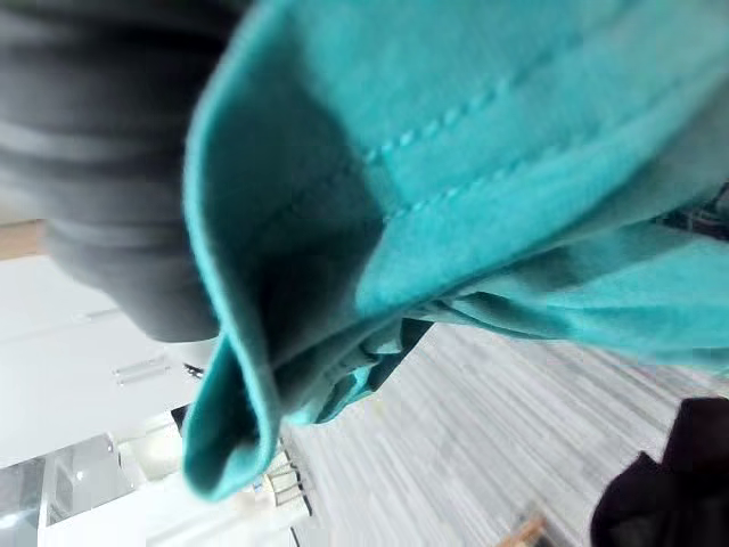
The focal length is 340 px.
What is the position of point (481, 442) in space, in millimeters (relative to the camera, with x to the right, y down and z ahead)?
(399, 494, 1095)

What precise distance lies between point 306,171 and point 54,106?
34 millimetres

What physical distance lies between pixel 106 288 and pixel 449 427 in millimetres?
1322

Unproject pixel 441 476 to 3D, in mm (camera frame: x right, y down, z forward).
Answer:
(342, 756, 1376)

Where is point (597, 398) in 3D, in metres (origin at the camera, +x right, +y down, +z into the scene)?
(0.504, 0.232, 0.719)

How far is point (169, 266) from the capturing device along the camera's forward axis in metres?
0.07

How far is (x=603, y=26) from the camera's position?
40 mm

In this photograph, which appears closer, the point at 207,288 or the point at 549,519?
the point at 207,288

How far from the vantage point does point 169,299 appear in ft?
0.26

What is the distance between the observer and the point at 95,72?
4.3 cm

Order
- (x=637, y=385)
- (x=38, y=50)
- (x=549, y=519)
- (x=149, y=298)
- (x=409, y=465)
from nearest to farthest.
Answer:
1. (x=38, y=50)
2. (x=149, y=298)
3. (x=637, y=385)
4. (x=549, y=519)
5. (x=409, y=465)

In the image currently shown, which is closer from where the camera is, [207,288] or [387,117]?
[387,117]

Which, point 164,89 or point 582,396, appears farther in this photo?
point 582,396

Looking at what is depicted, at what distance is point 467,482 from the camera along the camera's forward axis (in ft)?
4.01

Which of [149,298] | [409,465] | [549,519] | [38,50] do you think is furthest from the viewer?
[409,465]

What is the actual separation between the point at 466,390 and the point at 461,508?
54.7cm

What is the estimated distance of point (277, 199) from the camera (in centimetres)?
4.7

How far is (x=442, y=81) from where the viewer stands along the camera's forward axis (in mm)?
42

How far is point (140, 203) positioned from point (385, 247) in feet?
0.14

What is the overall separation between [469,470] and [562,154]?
4.462ft

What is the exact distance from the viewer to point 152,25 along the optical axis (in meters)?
0.04

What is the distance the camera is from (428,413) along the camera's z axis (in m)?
1.34

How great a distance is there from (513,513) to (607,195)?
1.28 metres
